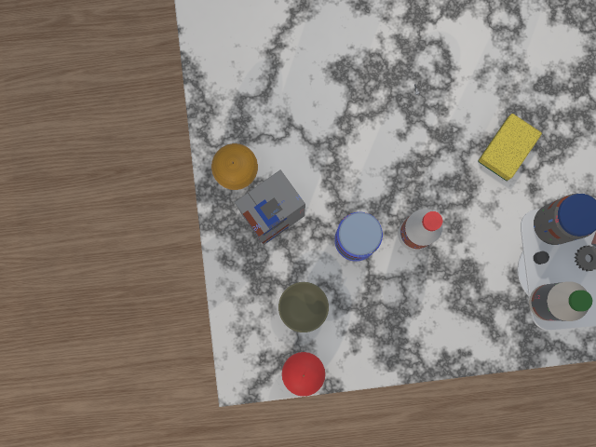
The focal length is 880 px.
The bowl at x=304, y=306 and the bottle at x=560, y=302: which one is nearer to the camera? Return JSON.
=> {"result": "bottle"}
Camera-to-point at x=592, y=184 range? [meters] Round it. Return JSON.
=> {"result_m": 1.6}
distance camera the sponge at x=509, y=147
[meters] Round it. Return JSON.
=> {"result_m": 1.6}
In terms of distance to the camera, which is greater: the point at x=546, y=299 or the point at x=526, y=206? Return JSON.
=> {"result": "point at x=526, y=206"}
